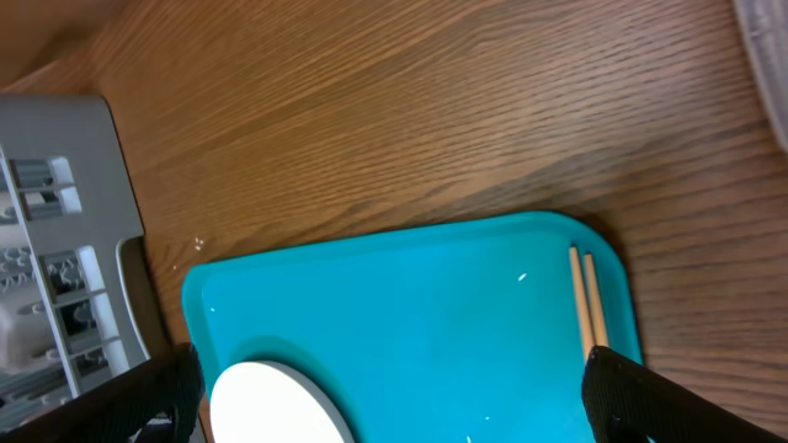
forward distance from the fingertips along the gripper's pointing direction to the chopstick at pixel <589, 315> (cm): 12.5
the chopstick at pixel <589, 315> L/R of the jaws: right
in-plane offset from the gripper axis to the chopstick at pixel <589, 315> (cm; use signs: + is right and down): 12.0, 8.2
